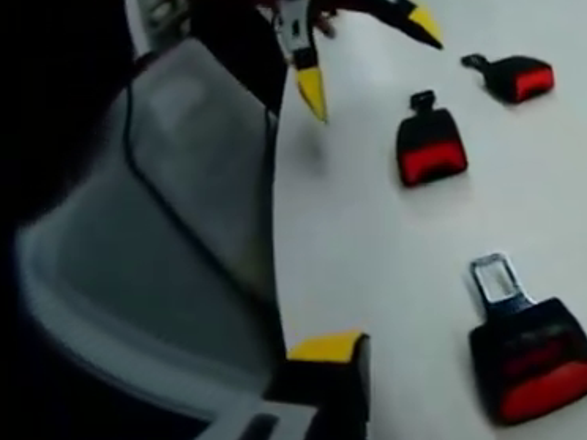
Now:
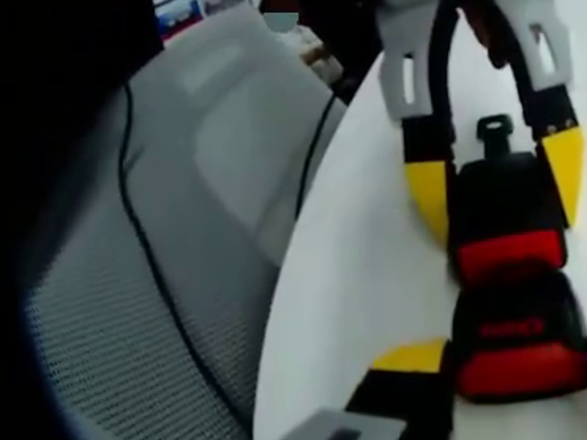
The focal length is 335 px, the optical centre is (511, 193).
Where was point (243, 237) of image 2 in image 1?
[234, 199]
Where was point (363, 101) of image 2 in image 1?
[290, 108]
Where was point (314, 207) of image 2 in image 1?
[284, 170]
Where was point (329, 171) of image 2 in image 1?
[284, 150]
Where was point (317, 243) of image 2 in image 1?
[297, 184]
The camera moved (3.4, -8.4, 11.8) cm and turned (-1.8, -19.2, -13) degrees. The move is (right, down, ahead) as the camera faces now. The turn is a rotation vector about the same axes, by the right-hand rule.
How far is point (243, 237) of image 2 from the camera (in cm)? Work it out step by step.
Same point in image 1: (234, 199)
Lens distortion: too large to triangulate
Estimated depth ≈ 18.4 cm
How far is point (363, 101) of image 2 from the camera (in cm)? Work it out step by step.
Same point in image 1: (290, 108)
Lens distortion: too large to triangulate
Estimated depth ≈ 35.0 cm
